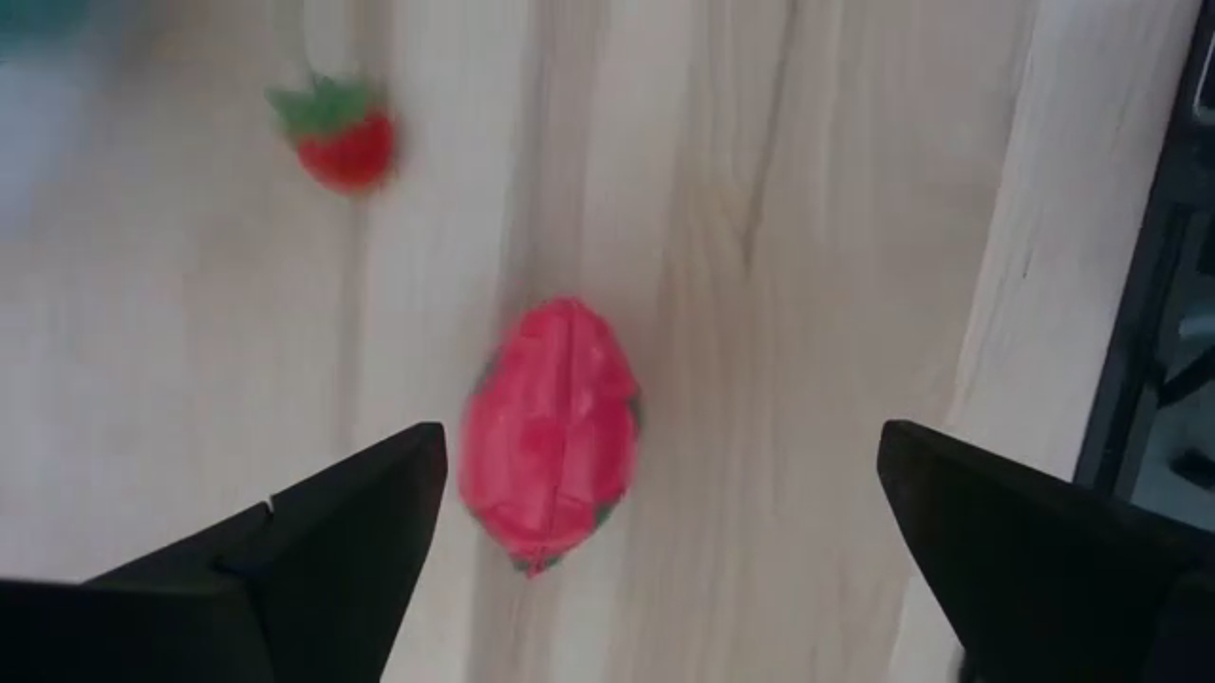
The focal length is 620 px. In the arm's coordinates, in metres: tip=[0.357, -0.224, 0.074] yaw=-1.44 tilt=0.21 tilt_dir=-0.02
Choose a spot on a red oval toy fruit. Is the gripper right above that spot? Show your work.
Red oval toy fruit: at (551, 418)
Going straight down, the gripper lands at: (639, 375)
Error right in the picture ≈ -0.023 m
Error up in the picture ≈ -0.002 m
Picture right, in the arm's axes = (cos(yaw), sin(yaw)) = (cos(-1.44), sin(-1.44)) = (0.130, -0.991)
Picture up, in the arm's axes = (-sin(yaw), cos(yaw)) = (0.991, 0.130)
Move = error right · picture right + error up · picture up = -0.023 · (0.130, -0.991) + (-0.002) · (0.991, 0.130) = (-0.005, 0.023) m
New position = tip + move = (0.357, -0.224) + (-0.005, 0.023) = (0.352, -0.201) m
Distance to move = √((-0.005)² + 0.023²) = 0.024 m
Lined up (within 0.02 m)? 0.024 ≥ 0.02, so no
